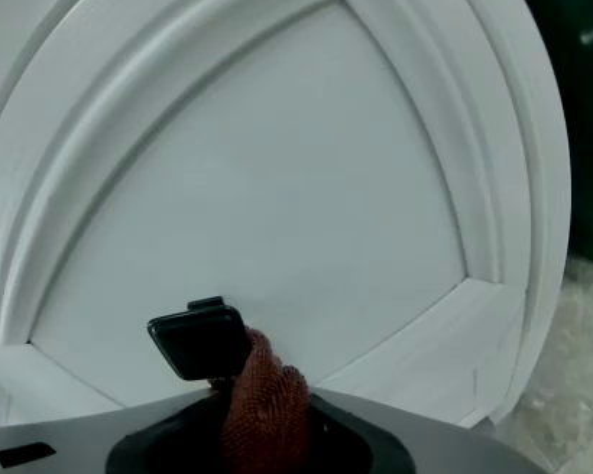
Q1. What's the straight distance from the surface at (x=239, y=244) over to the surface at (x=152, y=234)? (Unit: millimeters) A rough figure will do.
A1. roughly 31 millimeters

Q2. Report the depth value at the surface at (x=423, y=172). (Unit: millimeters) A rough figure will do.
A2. roughly 83 millimeters

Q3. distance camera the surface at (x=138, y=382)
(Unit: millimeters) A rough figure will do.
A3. roughly 76 millimeters

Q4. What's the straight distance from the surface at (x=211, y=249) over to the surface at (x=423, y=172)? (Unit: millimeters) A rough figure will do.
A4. roughly 85 millimeters

